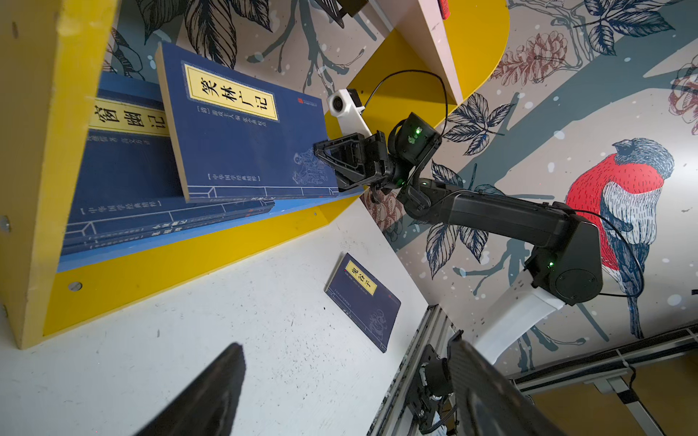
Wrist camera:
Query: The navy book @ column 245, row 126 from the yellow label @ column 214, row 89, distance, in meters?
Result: ~0.038m
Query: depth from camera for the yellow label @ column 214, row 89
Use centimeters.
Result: Maybe 22.5cm.
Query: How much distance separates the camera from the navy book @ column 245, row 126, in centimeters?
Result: 24.4cm from the camera.
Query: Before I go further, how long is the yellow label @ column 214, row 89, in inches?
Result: Looks like 3.5in.
